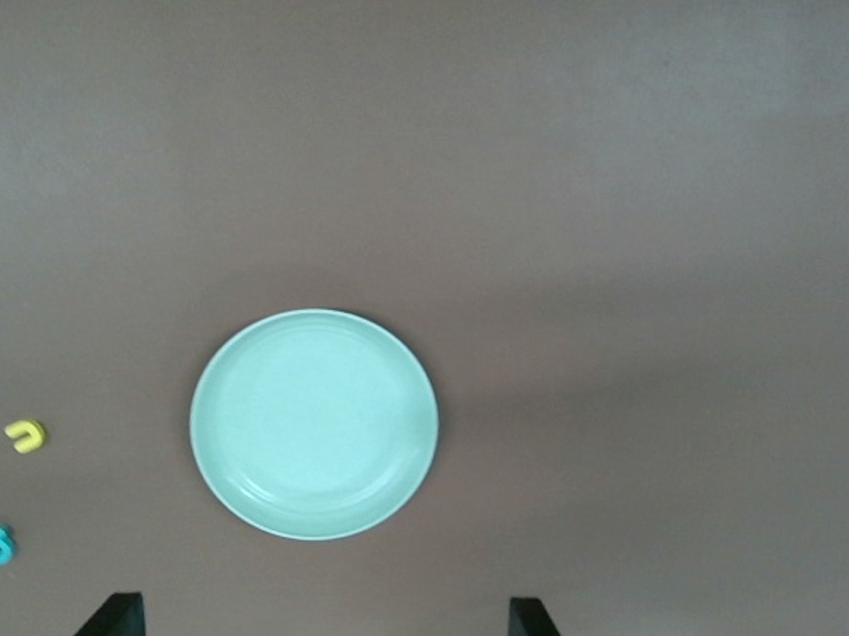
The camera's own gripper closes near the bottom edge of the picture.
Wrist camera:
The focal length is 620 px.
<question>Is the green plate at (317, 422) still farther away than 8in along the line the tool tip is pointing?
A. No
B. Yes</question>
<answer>B</answer>
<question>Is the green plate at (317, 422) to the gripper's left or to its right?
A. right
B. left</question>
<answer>B</answer>
